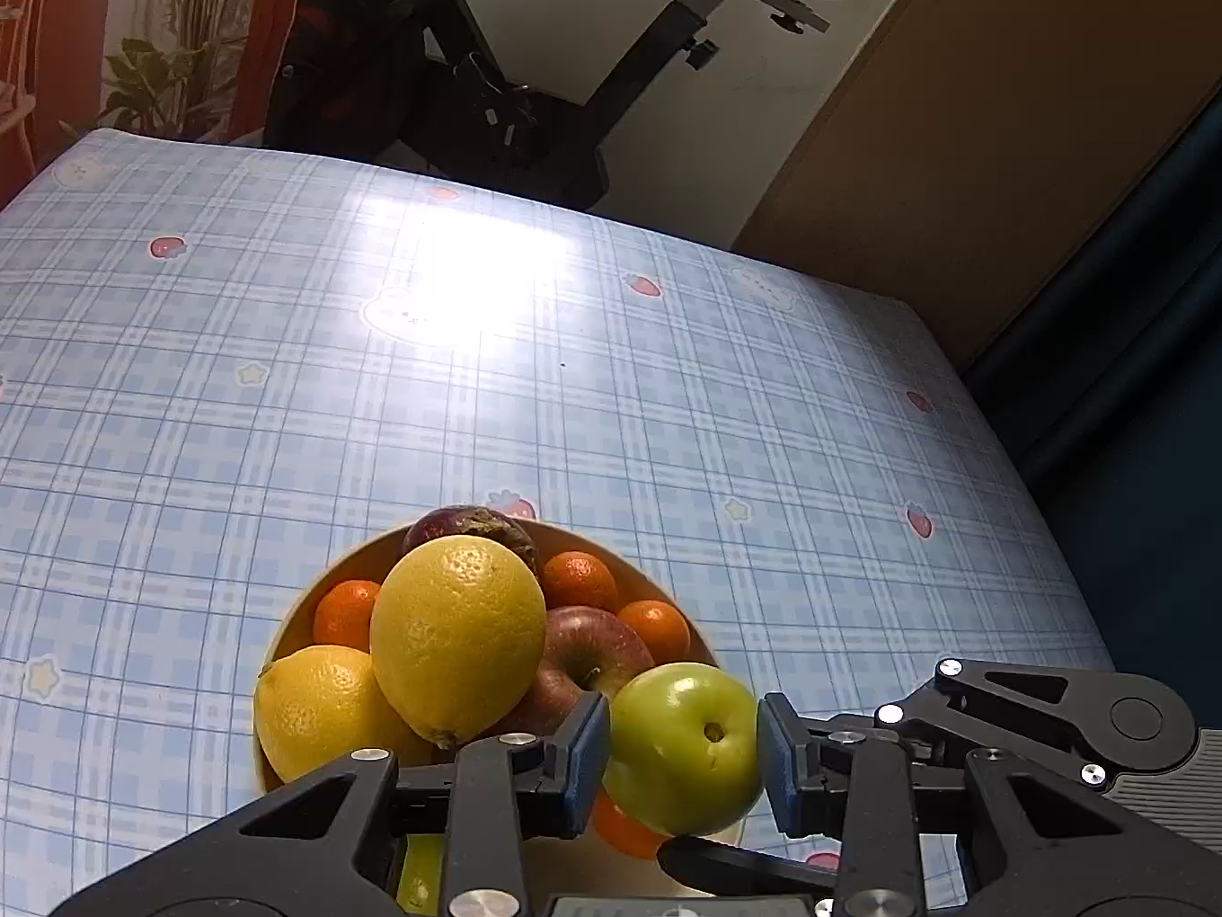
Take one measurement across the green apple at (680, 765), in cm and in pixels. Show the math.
Real size ≈ 4.0 cm
Edges: (676, 662), (684, 834)
Apparent size = sqrt((684 - 676)^2 + (834 - 662)^2) = 172 px
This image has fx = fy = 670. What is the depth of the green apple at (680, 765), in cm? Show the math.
Distance = focal length * real size / apparent size = 670 * 4.0 / 172 = 15.6 cm
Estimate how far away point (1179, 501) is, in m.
0.498
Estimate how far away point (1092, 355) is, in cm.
61.1
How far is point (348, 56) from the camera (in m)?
0.827
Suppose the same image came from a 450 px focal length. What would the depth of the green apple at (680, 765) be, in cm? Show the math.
Distance = focal length * real size / apparent size = 450 * 4.0 / 172 = 10.5 cm
